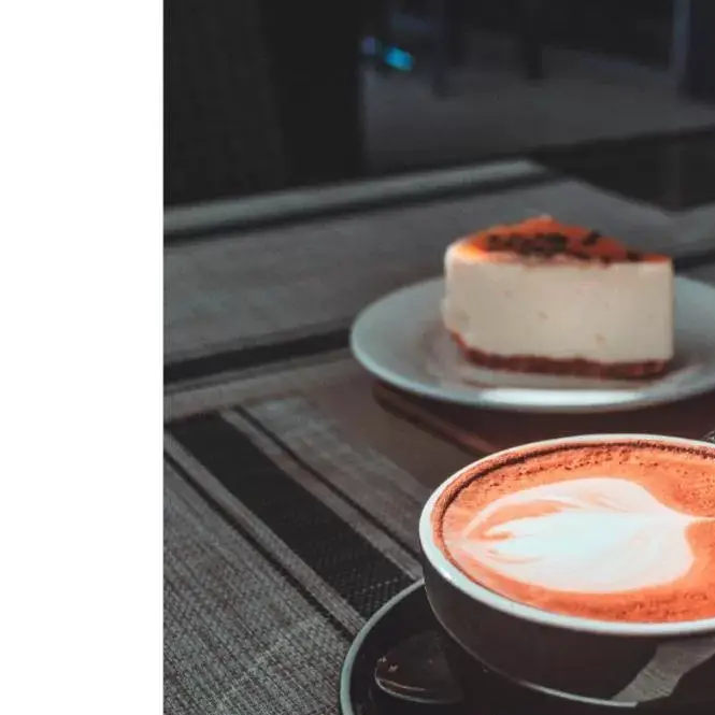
Comparing the white dessert plate and the coffee cup, the more distant object is the white dessert plate.
Of the two, the surface at (494, 545) and the slice of cheesecake, the farther is the slice of cheesecake.
Looking at the surface at (714, 535) and the surface at (349, 572), the camera sits closer to the surface at (714, 535).
The camera sees the surface at (603, 580) at a depth of 566 mm.
Straight-line distance, the white dessert plate at (453, 377) to the slice of cheesecake at (559, 302): 65 mm.
